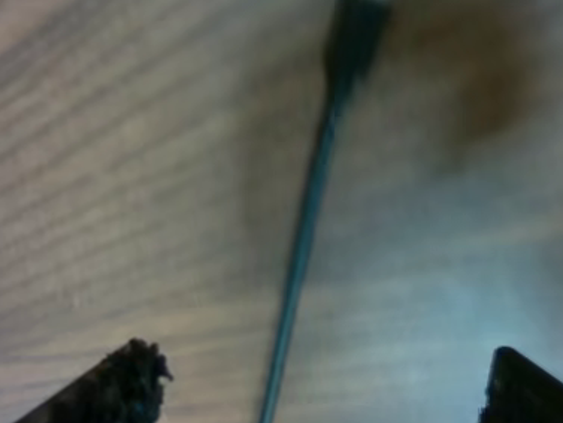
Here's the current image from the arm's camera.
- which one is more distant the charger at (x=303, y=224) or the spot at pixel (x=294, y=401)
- The spot at pixel (x=294, y=401)
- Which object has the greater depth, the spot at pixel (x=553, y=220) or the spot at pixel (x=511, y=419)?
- The spot at pixel (x=553, y=220)
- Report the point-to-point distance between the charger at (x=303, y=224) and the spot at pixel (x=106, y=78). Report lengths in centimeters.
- Roughly 6.8 cm
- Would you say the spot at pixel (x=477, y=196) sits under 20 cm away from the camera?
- Yes
